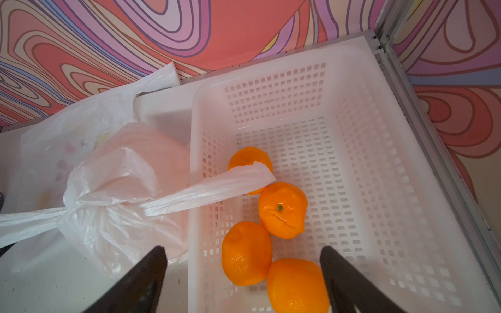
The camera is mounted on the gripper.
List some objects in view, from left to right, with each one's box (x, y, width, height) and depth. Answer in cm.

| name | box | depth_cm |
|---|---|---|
| white plastic bag | [0, 122, 275, 155] | 19.1 |
| white plastic bag | [4, 63, 176, 209] | 48.5 |
| white plastic basket | [188, 37, 310, 276] | 32.7 |
| orange fruit | [221, 221, 51, 65] | 22.0 |
| orange fruit | [228, 147, 45, 48] | 28.6 |
| orange fruit | [258, 182, 50, 57] | 24.7 |
| orange fruit | [267, 259, 63, 54] | 20.1 |

